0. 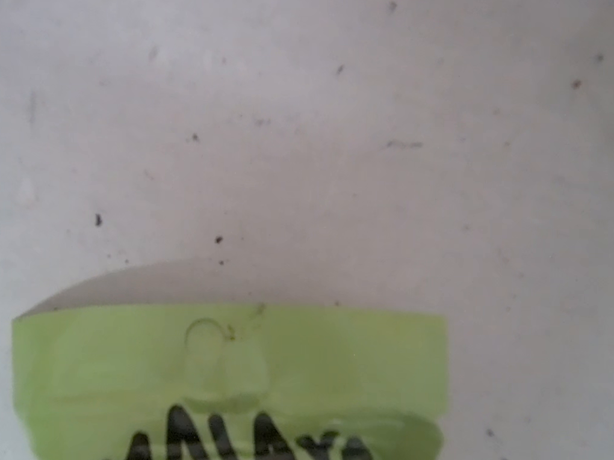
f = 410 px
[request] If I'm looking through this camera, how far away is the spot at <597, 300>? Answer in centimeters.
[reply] Roughly 10.5 cm from the viewpoint.
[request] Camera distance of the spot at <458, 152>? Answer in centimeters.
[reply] 9.7 cm from the camera.
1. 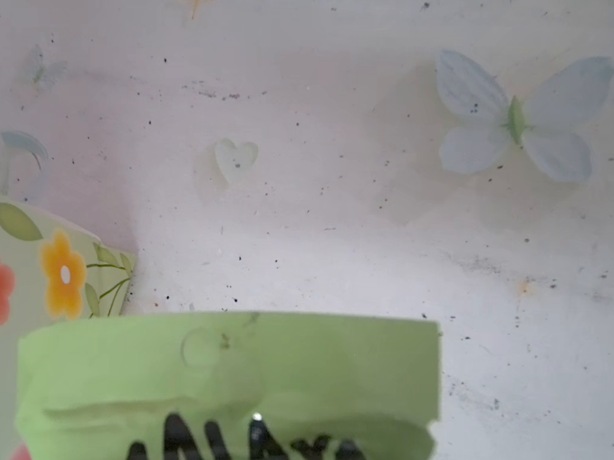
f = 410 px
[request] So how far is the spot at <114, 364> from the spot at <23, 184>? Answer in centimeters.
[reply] The distance is about 32.5 cm.
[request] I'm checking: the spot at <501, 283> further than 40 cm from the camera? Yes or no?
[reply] No
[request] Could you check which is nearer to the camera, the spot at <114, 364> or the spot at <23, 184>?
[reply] Pretty sure it's the spot at <114, 364>.
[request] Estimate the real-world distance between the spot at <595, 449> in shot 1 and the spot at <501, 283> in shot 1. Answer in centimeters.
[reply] They're about 10.2 cm apart.
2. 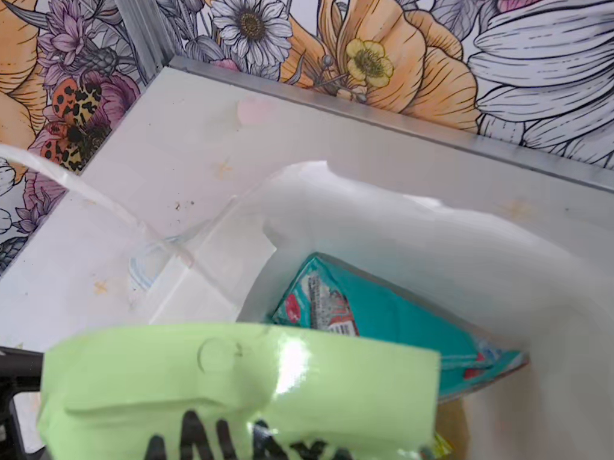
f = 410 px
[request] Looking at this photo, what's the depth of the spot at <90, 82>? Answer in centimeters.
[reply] Its depth is about 60.0 cm.
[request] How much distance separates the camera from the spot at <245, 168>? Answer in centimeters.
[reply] Close to 53.8 cm.
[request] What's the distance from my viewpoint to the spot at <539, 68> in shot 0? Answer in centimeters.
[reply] The camera is 10.1 cm from the spot at <539, 68> in shot 0.
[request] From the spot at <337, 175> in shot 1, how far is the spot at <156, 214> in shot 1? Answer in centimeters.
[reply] About 13.7 cm.
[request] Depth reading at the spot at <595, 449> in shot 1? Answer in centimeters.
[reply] That's 26.6 cm.
